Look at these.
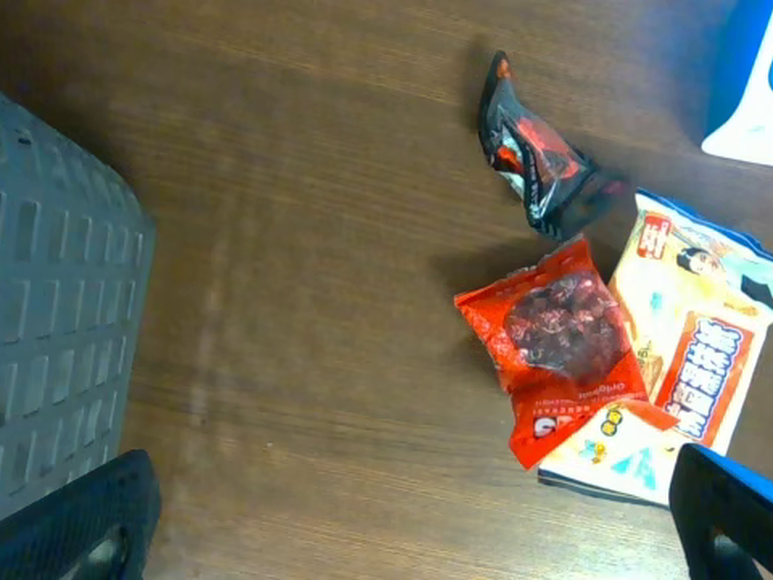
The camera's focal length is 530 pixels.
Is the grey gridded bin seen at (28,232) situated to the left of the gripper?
Yes.
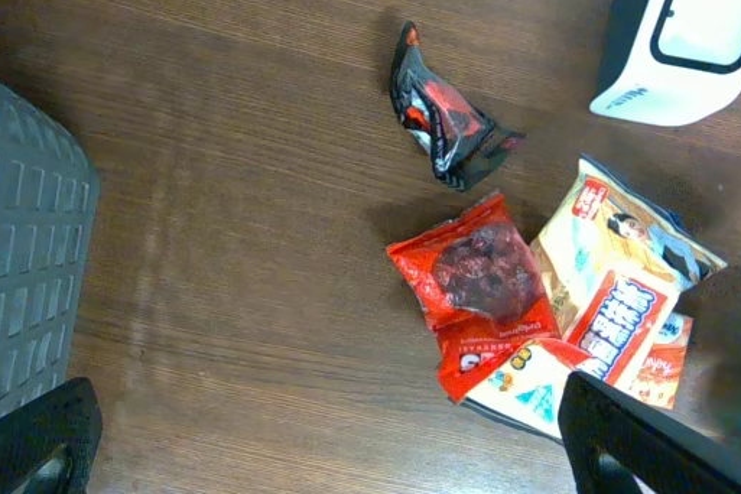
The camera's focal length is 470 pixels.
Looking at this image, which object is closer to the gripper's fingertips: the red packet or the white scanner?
red packet
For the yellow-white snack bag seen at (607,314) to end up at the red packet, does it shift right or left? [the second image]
left
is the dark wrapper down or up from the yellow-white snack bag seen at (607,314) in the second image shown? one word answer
up
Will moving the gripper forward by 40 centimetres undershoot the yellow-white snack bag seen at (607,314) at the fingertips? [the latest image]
No.
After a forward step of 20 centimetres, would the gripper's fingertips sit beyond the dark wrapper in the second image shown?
No.
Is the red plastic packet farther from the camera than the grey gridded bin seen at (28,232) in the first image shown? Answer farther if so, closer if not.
farther
